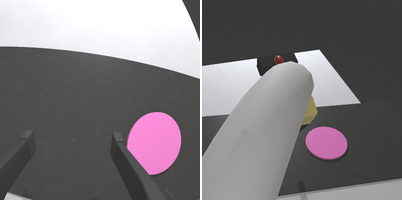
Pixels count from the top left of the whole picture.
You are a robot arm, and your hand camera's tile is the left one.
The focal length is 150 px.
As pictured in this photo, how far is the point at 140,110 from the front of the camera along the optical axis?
209 mm

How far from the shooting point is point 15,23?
20.8 centimetres

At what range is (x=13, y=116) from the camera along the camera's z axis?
0.182m

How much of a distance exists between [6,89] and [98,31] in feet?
0.573

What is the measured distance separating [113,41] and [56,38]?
94 millimetres

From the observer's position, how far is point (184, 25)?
0.258 meters

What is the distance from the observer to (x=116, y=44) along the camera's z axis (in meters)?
0.224

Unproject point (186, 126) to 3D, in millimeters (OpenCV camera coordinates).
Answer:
(148, 43, 216)

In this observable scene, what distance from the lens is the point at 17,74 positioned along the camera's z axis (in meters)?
0.193

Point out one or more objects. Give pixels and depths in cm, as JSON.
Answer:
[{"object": "coaster", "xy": [155, 141], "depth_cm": 20.0}]

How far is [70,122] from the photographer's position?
19.3 cm

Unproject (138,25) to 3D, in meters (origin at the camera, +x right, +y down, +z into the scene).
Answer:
(0.074, -0.136, 0.237)

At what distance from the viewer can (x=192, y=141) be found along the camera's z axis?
214mm

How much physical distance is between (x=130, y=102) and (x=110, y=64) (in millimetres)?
62

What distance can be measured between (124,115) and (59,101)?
0.094 meters
